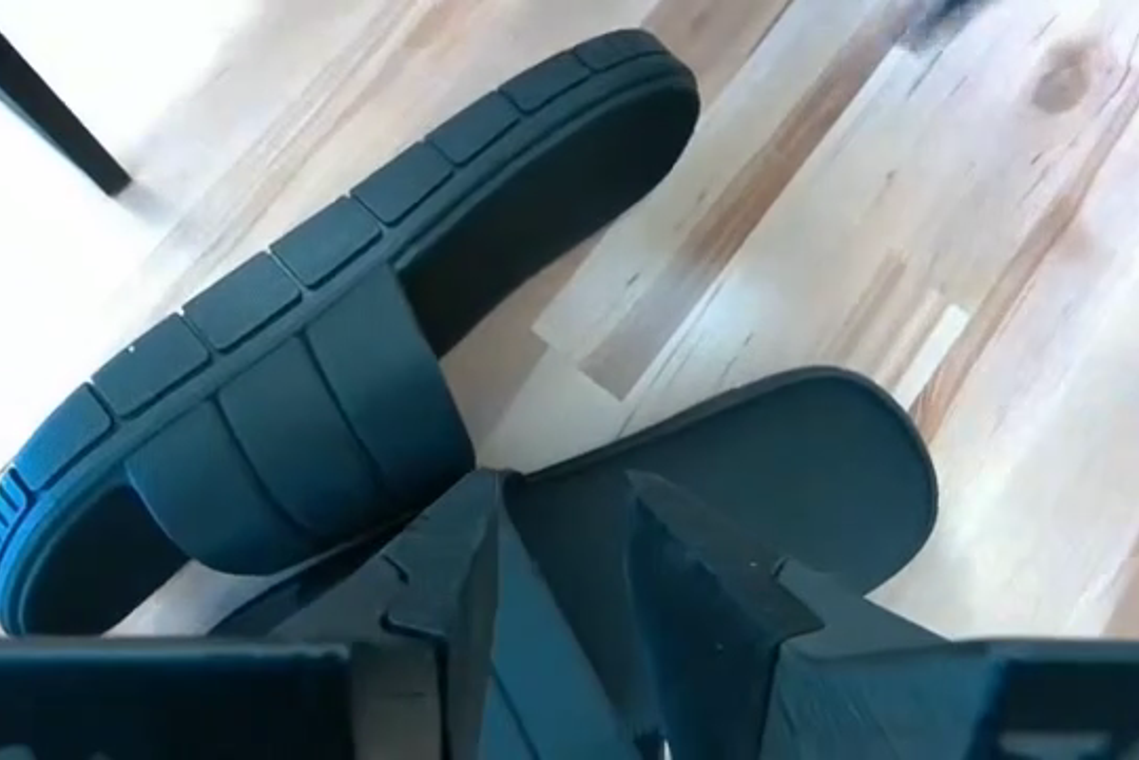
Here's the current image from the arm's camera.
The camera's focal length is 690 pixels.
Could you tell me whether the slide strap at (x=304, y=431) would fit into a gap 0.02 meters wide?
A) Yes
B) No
B
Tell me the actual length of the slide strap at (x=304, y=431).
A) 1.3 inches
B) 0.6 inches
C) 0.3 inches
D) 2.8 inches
D
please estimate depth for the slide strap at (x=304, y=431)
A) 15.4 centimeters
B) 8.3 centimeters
A
